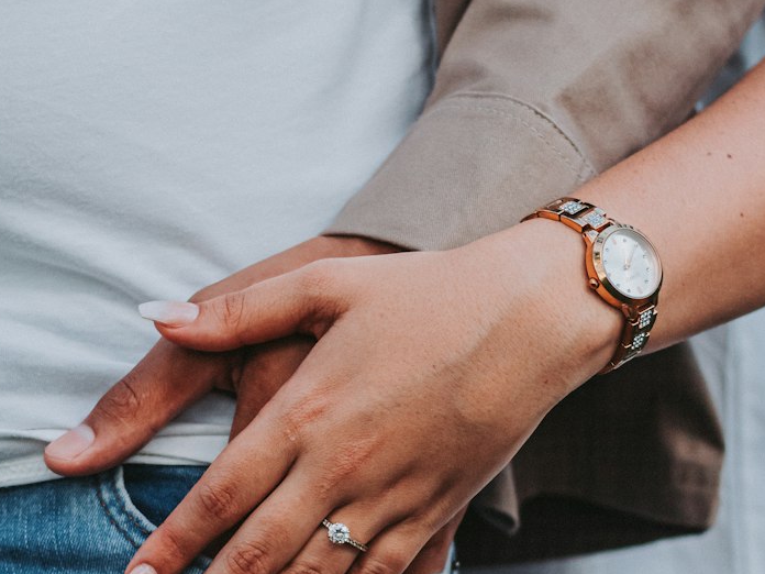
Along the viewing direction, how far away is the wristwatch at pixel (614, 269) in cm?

It's roughly 54.6 cm from the lens.

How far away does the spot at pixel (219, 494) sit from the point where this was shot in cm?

It's 53.9 cm away.

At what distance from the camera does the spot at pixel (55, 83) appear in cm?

Maybe 55.9 cm.

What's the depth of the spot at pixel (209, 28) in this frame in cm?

58.5 cm or so.

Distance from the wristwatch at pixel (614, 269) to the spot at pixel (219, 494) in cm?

Close to 14.9 cm.

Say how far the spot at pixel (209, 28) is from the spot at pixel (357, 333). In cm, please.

The distance is about 13.0 cm.

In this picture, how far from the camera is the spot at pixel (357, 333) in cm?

The spot at pixel (357, 333) sits about 53.7 cm away.

